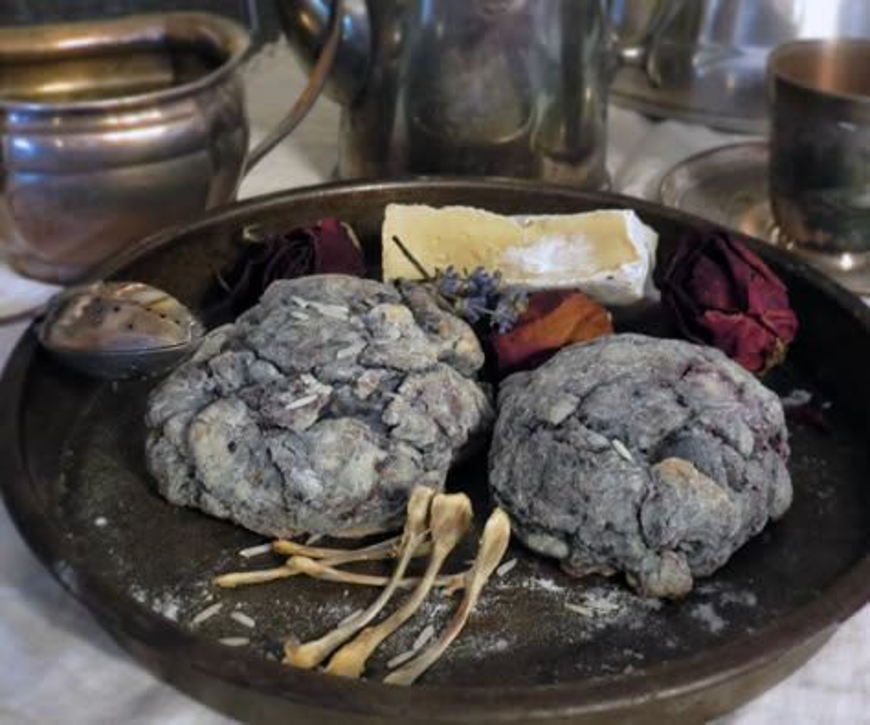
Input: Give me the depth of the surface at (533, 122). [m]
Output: roughly 0.517 metres
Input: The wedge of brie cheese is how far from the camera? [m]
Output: roughly 0.465 metres
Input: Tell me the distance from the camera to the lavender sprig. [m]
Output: roughly 0.441 metres
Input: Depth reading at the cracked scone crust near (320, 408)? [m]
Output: roughly 0.393 metres
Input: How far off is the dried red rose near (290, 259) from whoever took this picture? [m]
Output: roughly 0.449 metres
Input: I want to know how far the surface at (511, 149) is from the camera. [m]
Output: roughly 0.519 metres
